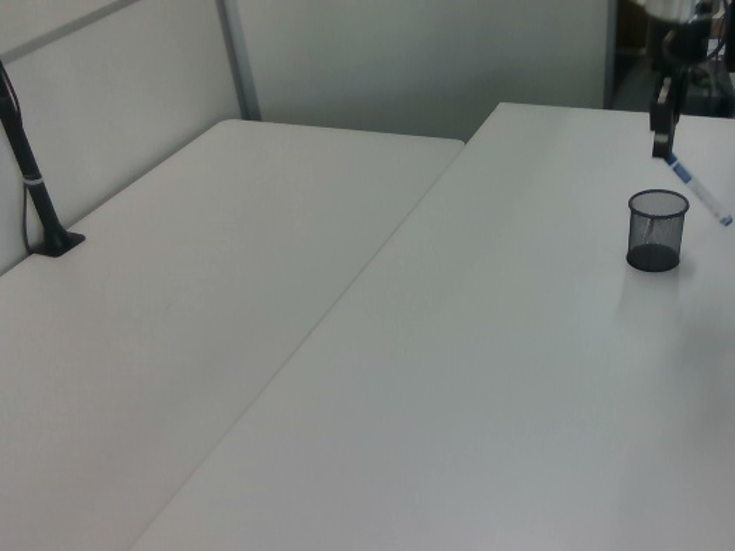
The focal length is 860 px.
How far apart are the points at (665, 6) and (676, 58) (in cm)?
6.3
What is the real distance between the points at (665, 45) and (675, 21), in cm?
2.8
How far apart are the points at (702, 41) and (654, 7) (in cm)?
7.1
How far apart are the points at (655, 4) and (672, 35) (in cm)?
4.3
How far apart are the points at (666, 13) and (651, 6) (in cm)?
2.4
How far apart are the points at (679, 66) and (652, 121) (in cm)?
7.1
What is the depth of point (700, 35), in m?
1.014
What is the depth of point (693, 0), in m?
0.979
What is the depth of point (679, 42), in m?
1.014
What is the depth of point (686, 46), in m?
1.016
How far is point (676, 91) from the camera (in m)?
1.060
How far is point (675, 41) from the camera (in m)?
1.014
